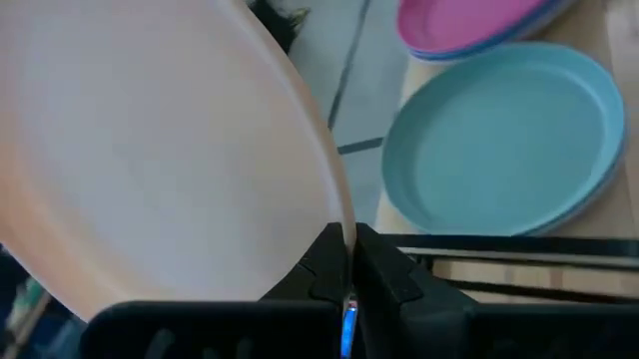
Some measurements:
**Question:** How far back from the lens is the spot at (105,250) (cm)? Answer in a sentence.
**Answer:** The distance between the camera and the spot at (105,250) comes out to 16.4 cm.

**Question:** In this image, which is closer: the spot at (334,131) or the spot at (318,215)? Answer in a sentence.
**Answer:** Weighing the spot at (334,131) against the spot at (318,215) for camera distance, the nearer is the spot at (318,215).

**Question:** Would you say the spot at (519,222) or the spot at (451,156) is farther from the camera? Answer in a sentence.
**Answer:** In this photo, of the spot at (519,222) and the spot at (451,156), the more distant one is the spot at (451,156).

**Question:** Determine the distance from the spot at (519,222) to the spot at (105,250). Give it in cm. Answer in a sentence.
**Answer:** The actual distance between the spot at (519,222) and the spot at (105,250) is close to 27.4 cm.

